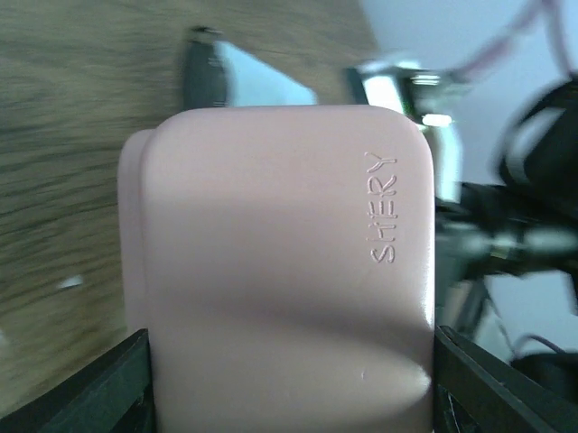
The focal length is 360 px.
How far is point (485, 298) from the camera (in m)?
0.648
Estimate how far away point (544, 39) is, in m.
0.514
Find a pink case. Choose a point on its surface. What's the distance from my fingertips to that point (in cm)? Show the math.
Where the fingertips would meet: pixel (294, 348), depth ≈ 9.5 cm
Pink case: pixel (277, 223), depth ≈ 7.7 cm
Forward = object depth − fingertip depth = 7.7 − 9.5 = -1.8 cm
Right of the fingertips ≈ -0.4 cm
Down from the fingertips ≈ -3.4 cm
Straight-line distance = √(forward² + right² + down²) = √((-1.8)² + (-0.4)² + (-3.4)²) = 3.9 cm
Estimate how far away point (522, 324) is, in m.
0.662
